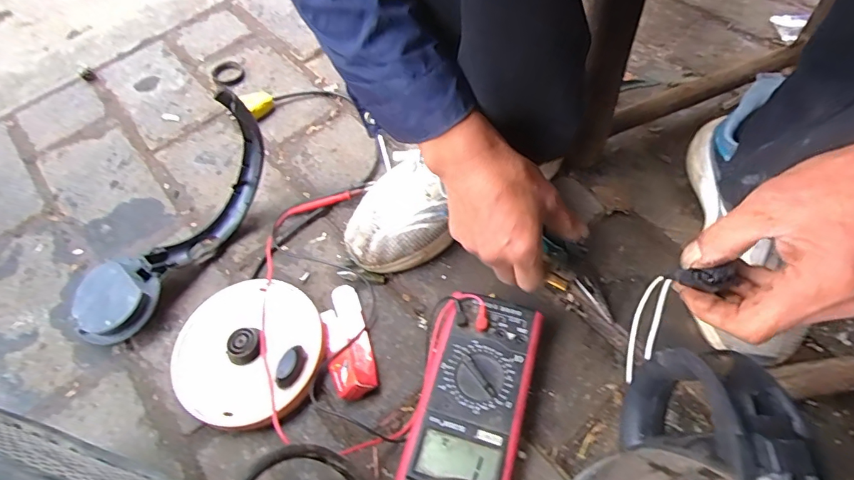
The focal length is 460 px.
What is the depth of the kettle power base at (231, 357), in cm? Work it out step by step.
Endpoints: (171, 354), (321, 354)
Real size: about 14.4 cm
Size in the image = 321 - 171 = 150 px
Distance = focal length * real size / size in the image = 460 * 14.4 / 150 = 44.2 cm
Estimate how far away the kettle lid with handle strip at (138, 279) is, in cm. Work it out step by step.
Endpoints: (255, 119), (93, 344)
Real size: about 28.5 cm
Size in the image = sqrt((255 - 93)^2 + (344 - 119)^2) = 277 px
Distance = focal length * real size / size in the image = 460 * 28.5 / 277 = 47.3 cm
